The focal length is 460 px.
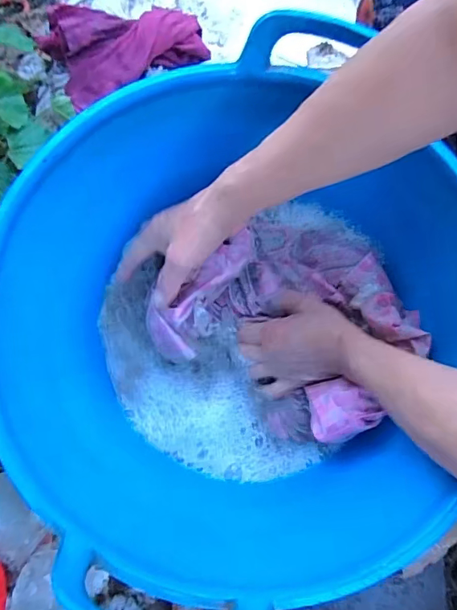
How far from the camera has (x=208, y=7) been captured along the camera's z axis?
60.9 centimetres

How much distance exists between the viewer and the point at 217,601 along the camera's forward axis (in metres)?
0.299

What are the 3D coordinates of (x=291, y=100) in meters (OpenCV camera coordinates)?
(0.056, -0.177, 0.395)

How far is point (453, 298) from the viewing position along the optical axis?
1.277 ft

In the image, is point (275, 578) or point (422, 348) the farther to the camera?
point (422, 348)

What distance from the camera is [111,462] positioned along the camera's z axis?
15.94 inches

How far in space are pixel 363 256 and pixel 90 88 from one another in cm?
35.1

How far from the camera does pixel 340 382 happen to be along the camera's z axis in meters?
0.421

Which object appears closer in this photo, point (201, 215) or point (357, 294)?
point (201, 215)

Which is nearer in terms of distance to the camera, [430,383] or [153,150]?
[430,383]

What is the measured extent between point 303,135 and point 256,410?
26.8cm

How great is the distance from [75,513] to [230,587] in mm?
116

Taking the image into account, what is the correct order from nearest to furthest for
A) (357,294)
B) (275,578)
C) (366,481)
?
(275,578)
(366,481)
(357,294)

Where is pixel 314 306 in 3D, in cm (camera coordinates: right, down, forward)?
(8.4, 0.2, 44.1)

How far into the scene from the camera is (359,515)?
0.366 meters

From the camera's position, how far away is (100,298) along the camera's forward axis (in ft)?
1.528

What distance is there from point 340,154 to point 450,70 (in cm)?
8.4

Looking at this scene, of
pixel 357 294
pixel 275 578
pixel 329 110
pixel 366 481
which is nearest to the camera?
pixel 329 110

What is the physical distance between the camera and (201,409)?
17.94 inches

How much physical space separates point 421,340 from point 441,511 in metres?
0.146

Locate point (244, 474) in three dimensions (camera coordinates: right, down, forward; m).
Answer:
(0.017, 0.164, 0.446)

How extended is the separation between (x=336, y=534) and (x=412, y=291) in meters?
0.225

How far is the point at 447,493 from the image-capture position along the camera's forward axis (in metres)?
0.319
